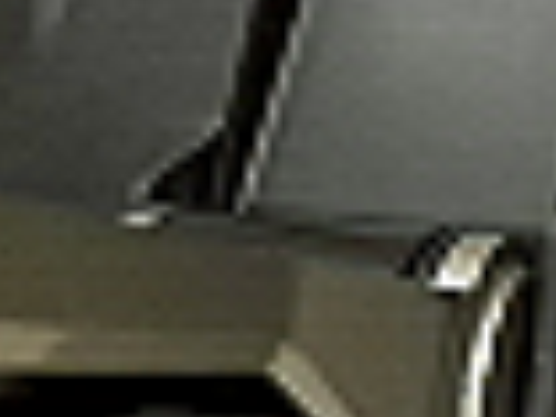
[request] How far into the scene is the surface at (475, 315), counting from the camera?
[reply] about 13.0in
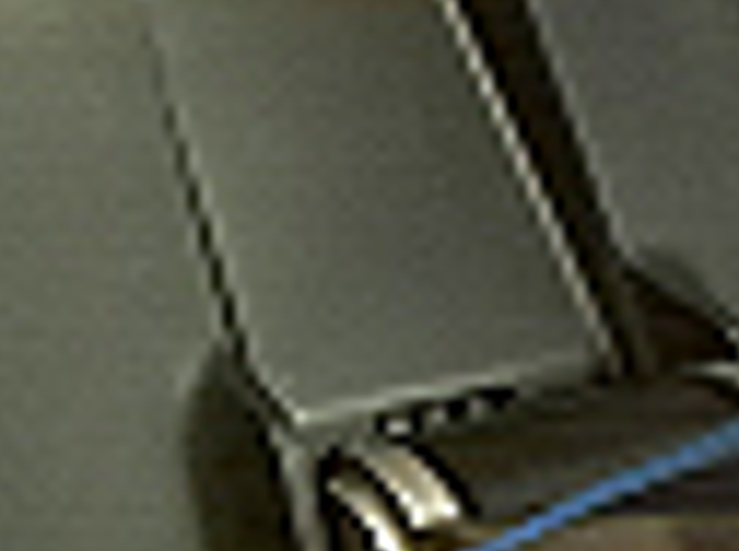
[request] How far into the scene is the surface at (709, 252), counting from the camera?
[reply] about 21.9in
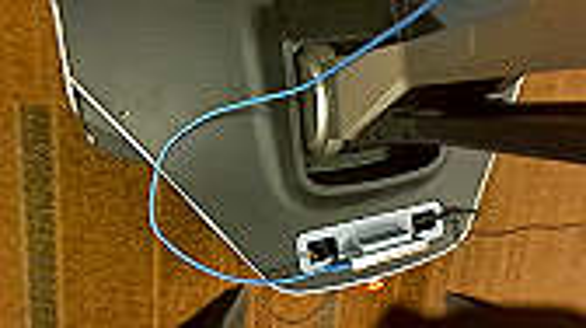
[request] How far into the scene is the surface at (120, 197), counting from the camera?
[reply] about 24.8in
